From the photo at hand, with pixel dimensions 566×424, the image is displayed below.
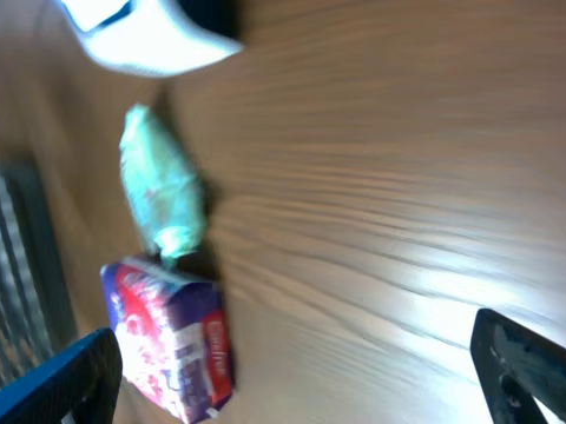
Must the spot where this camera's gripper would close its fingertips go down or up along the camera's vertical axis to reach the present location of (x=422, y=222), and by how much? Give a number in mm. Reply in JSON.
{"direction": "up", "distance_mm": 29}

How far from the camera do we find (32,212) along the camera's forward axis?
56.9 centimetres

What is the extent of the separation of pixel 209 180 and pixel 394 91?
16.7 centimetres

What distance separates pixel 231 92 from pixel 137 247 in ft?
0.774

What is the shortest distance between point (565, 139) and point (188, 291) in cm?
27.0

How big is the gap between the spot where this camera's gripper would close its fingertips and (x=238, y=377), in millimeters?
289

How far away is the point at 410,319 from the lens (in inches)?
8.50

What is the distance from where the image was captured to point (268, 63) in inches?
9.20

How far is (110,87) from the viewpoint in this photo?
367mm

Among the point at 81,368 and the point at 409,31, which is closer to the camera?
the point at 81,368

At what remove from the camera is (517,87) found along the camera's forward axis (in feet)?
0.502

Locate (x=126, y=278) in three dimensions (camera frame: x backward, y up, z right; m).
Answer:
(-0.348, -0.061, -0.142)

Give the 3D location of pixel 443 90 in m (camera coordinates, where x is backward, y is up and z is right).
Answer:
(-0.171, 0.055, 0.073)

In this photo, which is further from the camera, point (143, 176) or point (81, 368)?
point (143, 176)

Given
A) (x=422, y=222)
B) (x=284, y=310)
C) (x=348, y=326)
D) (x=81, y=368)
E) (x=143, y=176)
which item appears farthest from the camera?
(x=143, y=176)

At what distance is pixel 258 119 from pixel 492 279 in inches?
6.46

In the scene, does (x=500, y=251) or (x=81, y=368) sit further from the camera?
(x=500, y=251)

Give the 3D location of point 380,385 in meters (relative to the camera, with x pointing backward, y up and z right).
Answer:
(-0.244, -0.111, 0.062)

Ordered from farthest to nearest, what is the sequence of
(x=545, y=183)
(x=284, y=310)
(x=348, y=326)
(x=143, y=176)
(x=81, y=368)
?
(x=143, y=176) → (x=284, y=310) → (x=348, y=326) → (x=545, y=183) → (x=81, y=368)

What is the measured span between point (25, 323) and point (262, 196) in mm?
521

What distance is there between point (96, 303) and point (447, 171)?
53.8 centimetres

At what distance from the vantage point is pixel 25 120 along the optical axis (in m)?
0.560

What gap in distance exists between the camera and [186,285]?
31.9 centimetres

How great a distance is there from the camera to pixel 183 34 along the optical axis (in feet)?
0.724

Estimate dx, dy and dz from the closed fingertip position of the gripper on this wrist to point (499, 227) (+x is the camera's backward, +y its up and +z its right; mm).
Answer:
(-77, 27, 98)

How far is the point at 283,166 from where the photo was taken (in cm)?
24.8

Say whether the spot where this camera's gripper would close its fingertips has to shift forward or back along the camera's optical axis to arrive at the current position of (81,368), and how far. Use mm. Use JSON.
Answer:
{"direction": "back", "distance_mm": 21}
